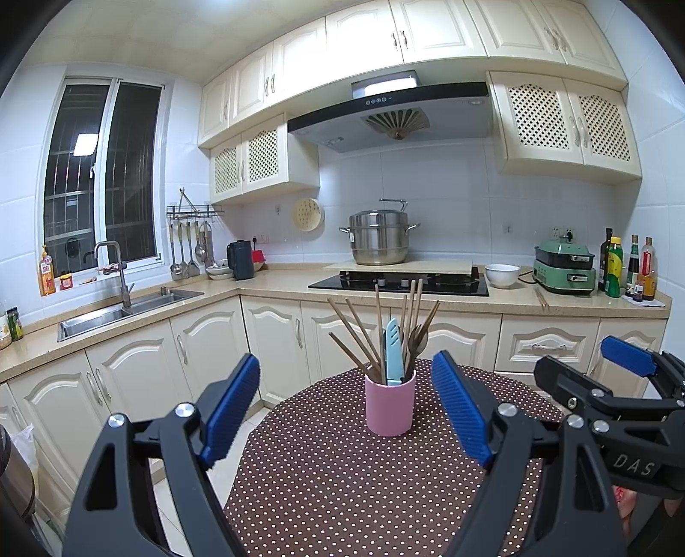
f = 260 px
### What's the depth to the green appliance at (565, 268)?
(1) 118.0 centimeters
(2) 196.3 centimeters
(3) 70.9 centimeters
3

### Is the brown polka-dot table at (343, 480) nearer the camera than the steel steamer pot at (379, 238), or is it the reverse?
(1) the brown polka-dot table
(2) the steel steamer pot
1

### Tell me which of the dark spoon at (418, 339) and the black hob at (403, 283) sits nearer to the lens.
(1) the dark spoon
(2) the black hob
1

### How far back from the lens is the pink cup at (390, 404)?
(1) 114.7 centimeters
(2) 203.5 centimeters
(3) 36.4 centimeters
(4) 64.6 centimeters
3

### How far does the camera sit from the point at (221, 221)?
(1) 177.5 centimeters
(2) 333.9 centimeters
1

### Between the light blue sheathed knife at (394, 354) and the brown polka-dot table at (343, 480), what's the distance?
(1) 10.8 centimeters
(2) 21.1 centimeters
2

